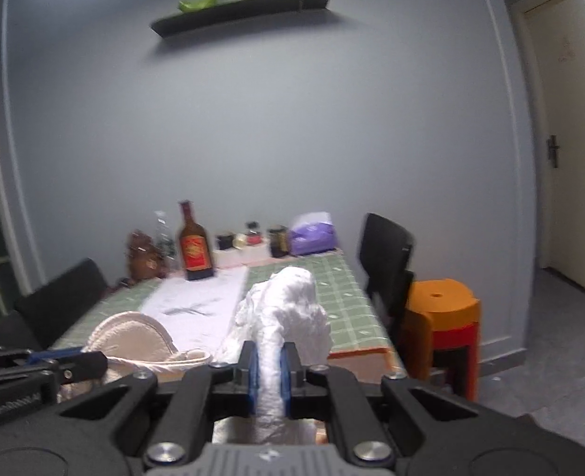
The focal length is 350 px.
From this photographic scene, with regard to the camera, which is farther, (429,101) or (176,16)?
(429,101)

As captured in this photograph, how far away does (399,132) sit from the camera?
117.5cm

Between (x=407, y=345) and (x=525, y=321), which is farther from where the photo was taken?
(x=525, y=321)

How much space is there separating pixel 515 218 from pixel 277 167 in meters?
0.993

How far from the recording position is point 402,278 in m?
0.700

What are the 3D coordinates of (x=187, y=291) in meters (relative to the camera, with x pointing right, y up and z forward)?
(-0.311, -0.156, 0.999)

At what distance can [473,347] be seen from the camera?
40.35 inches

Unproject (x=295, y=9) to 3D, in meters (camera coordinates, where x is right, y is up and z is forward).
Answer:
(0.023, 0.802, 1.045)

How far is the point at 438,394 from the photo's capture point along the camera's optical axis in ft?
0.256

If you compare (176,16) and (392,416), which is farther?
(176,16)

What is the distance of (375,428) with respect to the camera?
63 mm

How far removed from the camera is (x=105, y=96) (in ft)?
3.628

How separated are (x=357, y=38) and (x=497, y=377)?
1564 millimetres

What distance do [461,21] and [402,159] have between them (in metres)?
0.651

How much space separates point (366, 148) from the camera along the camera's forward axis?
1186 mm

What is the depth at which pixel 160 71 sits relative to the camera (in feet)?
3.605

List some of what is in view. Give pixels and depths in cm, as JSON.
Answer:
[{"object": "little jars", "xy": [252, 237], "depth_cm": 118.3}, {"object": "soft cream slipper", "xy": [134, 335], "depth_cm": 23.3}]

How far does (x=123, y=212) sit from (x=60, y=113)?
1.645 feet
